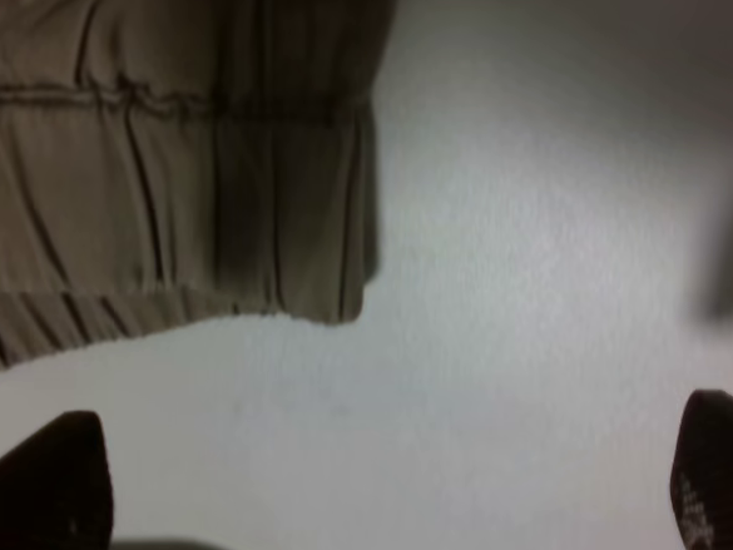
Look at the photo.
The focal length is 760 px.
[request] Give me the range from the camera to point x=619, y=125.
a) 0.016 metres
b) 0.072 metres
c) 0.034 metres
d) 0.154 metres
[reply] d) 0.154 metres
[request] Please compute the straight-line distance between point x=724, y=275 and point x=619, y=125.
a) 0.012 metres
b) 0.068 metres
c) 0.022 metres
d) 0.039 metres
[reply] d) 0.039 metres
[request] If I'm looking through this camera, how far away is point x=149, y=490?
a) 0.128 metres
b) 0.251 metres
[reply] b) 0.251 metres
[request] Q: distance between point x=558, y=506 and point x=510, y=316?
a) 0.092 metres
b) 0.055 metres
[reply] b) 0.055 metres
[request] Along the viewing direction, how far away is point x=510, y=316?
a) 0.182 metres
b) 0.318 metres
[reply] a) 0.182 metres
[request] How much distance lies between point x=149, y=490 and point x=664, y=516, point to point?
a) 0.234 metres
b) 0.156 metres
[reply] b) 0.156 metres
